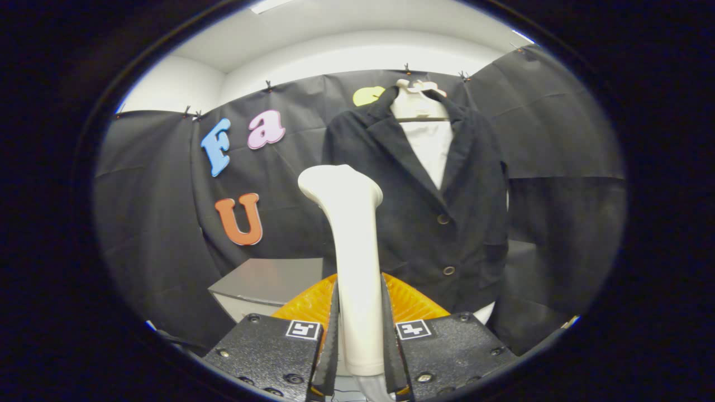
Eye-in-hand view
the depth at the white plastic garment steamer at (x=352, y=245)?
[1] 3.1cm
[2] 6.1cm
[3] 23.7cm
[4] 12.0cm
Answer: 4
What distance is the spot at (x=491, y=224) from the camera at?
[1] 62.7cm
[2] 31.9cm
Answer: 2
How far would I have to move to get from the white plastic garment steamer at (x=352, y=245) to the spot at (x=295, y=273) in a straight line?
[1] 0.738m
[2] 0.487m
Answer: 2
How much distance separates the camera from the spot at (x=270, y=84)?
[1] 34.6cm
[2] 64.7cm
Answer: 2
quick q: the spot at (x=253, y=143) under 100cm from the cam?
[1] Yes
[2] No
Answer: 1
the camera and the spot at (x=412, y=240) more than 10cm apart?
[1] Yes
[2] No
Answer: 1
